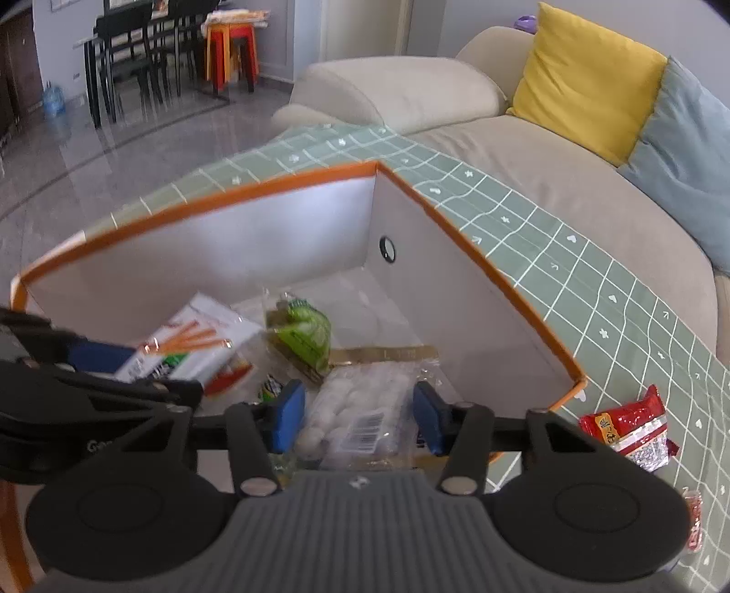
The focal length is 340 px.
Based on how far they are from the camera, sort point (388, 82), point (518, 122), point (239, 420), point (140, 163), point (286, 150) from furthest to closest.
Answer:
point (140, 163) > point (518, 122) > point (388, 82) > point (286, 150) > point (239, 420)

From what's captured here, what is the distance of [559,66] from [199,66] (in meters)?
2.55

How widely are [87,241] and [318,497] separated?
0.22 m

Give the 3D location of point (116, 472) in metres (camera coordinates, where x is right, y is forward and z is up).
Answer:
(-0.050, 0.050, -0.034)

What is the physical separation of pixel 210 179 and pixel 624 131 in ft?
3.10

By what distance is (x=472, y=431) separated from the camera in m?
0.08

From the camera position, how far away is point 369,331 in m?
0.29

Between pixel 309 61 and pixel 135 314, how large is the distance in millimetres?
2240

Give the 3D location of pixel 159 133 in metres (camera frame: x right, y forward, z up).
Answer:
(-1.168, 1.543, 1.010)

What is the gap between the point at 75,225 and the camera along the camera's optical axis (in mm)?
1031

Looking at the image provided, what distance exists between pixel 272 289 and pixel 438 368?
0.16 m

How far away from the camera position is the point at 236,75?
1933 mm

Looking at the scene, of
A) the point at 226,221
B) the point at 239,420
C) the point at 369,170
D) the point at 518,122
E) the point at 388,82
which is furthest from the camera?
the point at 518,122

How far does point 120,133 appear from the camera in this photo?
161.1cm

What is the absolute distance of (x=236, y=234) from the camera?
9.23 inches

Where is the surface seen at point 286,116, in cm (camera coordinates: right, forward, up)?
(-16.5, 66.3, 42.4)

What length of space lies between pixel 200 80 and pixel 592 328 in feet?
9.65

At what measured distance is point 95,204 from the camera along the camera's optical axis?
111.6cm

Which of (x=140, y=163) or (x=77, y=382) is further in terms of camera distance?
(x=140, y=163)

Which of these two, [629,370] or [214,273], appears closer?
[214,273]

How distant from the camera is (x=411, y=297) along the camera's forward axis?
277 millimetres

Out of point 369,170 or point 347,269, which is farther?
point 347,269

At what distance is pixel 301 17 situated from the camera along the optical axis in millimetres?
1507
